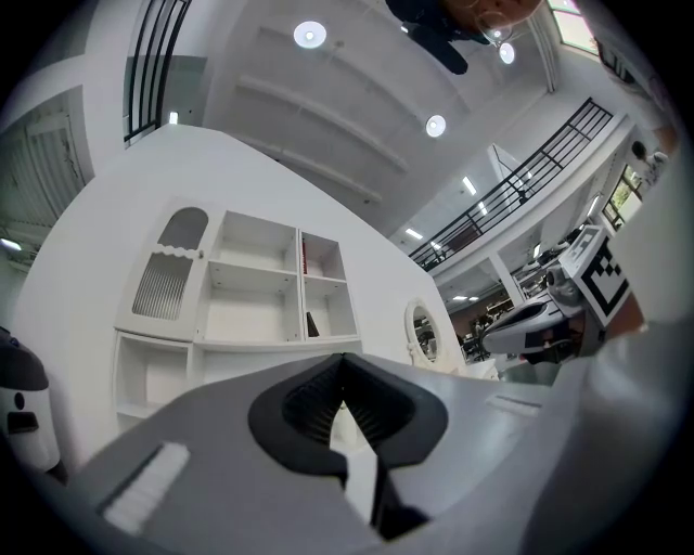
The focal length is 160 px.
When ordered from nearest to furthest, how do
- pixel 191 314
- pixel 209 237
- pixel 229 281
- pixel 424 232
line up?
pixel 191 314 < pixel 209 237 < pixel 229 281 < pixel 424 232

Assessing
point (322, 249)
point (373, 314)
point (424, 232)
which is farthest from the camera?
point (424, 232)

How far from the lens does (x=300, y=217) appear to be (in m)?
1.39

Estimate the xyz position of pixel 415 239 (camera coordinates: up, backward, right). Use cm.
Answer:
(130.6, -579.5, 280.0)

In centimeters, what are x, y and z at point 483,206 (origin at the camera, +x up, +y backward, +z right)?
(184.6, -348.2, 388.5)

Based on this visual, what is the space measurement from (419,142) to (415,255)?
3471mm

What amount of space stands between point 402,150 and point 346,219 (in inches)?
161.38

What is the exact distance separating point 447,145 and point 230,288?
5947mm

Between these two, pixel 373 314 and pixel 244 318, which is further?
pixel 373 314

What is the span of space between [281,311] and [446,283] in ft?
14.84

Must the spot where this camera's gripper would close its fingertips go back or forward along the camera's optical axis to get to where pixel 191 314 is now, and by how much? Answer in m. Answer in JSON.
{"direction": "forward", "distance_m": 0.307}

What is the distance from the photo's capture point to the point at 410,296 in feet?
5.70

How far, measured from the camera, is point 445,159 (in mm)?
3860

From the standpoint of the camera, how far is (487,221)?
3.24 metres

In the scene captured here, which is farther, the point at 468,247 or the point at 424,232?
the point at 424,232

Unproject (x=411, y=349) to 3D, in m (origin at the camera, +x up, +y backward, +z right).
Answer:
(-0.652, -1.262, 0.597)

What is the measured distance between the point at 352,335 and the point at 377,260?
44.16 inches

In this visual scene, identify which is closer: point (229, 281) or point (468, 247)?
point (229, 281)

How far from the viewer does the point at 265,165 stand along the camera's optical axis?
1543 mm

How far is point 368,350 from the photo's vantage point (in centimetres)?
104.8

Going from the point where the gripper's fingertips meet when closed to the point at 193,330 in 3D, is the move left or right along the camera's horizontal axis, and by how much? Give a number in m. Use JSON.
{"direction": "left", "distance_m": 0.483}

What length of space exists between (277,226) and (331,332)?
0.70 m

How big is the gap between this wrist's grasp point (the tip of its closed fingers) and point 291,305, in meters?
0.70

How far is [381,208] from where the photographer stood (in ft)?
18.41

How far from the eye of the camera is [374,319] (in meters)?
1.24

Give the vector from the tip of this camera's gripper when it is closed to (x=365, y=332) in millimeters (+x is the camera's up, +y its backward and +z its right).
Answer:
(-367, -1013, 166)

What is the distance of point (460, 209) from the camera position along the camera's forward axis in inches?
182.33
